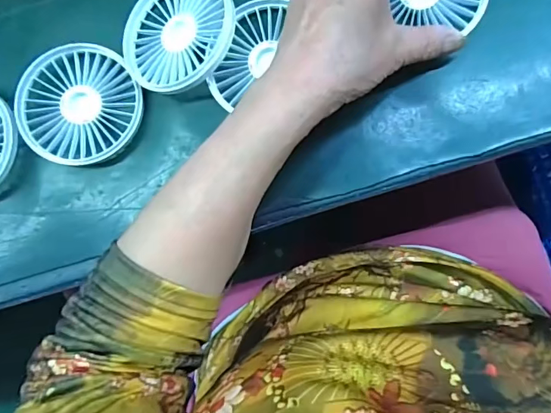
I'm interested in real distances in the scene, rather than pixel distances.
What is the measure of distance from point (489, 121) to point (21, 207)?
1.142 feet

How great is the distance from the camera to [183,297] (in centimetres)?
27.1

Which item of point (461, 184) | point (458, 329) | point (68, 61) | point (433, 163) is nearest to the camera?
point (458, 329)

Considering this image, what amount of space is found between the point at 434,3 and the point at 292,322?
0.248 meters

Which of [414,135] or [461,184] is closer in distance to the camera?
[414,135]

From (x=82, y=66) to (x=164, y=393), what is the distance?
0.779 feet

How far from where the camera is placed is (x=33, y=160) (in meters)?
0.349

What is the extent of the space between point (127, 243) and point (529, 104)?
27.1cm

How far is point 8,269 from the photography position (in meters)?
0.358

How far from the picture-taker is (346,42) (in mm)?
243

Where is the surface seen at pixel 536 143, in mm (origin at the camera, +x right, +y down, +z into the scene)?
(176, -43, 292)

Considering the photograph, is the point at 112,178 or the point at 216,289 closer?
the point at 216,289

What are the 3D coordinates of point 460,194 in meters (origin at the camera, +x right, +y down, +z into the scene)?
(0.243, -0.016, 0.578)

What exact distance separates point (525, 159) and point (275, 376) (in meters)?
0.836

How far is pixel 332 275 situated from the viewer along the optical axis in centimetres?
38.3

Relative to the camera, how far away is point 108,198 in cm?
34.1

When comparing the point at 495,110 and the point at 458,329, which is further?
the point at 495,110

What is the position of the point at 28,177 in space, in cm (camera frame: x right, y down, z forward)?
(-18.6, -2.3, 35.2)

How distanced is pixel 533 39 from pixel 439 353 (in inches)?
8.62

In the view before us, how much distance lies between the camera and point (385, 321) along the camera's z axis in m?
0.303

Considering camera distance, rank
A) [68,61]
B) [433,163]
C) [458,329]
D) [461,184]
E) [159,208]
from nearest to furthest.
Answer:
[458,329], [159,208], [433,163], [68,61], [461,184]

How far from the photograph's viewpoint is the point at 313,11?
25.1 centimetres

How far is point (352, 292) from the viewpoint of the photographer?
0.346 m
